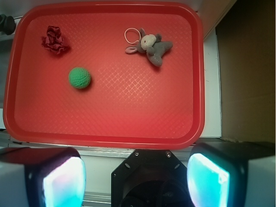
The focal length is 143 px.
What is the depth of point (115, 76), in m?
0.291
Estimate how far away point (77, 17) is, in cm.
30.5
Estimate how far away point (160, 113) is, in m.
0.283
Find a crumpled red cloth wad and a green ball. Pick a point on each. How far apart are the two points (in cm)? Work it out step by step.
Crumpled red cloth wad: at (54, 40), depth ≈ 27.0 cm
Green ball: at (79, 78), depth ≈ 25.8 cm
Gap across the image ≈ 9.8 cm
Depth gap = 27.0 - 25.8 = 1.2 cm
Total distance = √(gap across the image² + depth gap²) = √(9.8² + 1.2²) = 9.9 cm
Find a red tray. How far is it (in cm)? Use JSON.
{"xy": [112, 139], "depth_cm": 27.6}
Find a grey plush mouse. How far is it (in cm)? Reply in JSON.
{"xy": [151, 46], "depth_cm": 25.6}
